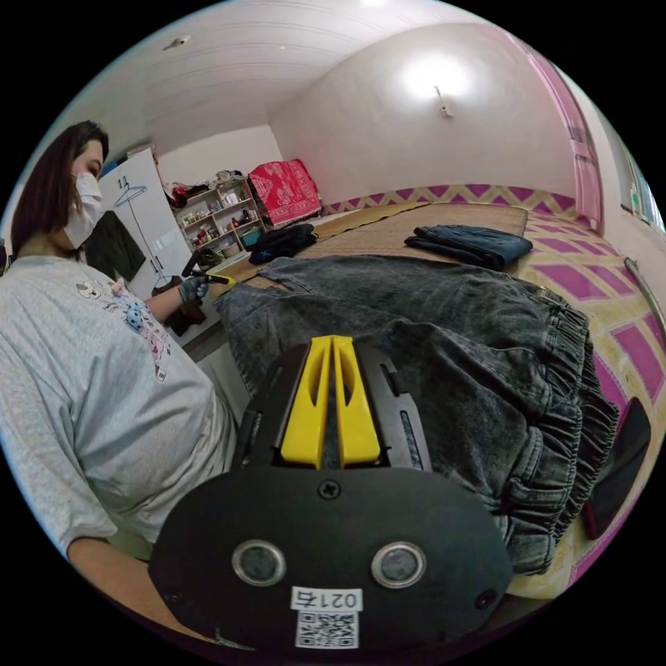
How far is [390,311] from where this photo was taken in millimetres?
345

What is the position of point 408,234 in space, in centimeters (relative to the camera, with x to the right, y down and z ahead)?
(32.2, -45.6, 76.0)

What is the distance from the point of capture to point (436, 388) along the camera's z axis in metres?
0.189

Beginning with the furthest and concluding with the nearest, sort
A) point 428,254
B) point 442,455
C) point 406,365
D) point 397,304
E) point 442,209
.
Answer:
point 442,209 > point 428,254 > point 397,304 > point 406,365 > point 442,455

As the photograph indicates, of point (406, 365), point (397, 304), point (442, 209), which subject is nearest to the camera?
point (406, 365)

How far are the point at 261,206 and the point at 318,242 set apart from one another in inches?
94.13

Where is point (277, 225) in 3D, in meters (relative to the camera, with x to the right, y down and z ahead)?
(-0.898, -1.730, 2.677)

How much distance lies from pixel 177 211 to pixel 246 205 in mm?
1138

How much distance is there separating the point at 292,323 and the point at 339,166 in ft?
10.121

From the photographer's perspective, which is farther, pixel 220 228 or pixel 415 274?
pixel 220 228

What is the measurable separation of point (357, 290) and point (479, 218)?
101.9 cm

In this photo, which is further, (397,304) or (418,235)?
(418,235)

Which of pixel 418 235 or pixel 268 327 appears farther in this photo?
pixel 418 235

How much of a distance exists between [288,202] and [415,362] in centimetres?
338.6

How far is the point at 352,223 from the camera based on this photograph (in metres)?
1.343

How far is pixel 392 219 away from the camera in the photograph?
1.160 metres

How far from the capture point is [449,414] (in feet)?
0.537

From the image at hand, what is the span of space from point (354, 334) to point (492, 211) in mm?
1554

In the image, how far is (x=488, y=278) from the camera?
0.319 metres

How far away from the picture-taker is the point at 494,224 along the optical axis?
2.252ft

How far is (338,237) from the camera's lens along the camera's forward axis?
103.6 centimetres

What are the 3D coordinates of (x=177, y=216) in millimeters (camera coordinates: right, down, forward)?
(-2408, -1850, 2072)

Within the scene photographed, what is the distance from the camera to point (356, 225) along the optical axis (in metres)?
1.224
